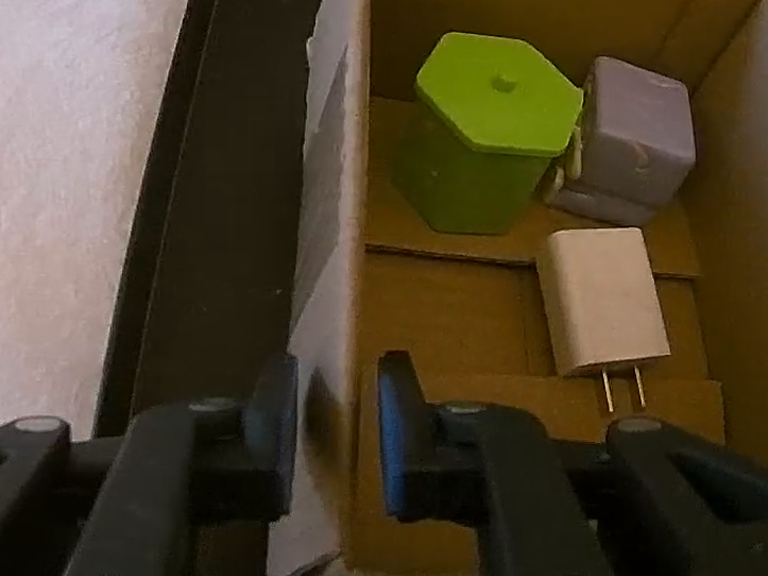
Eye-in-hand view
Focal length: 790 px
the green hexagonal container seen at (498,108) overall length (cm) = 6.9
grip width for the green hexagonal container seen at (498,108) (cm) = 4.8
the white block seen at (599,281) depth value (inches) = 9.9
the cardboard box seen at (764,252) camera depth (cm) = 24.3
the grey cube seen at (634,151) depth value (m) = 0.261
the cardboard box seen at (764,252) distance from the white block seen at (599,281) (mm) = 61
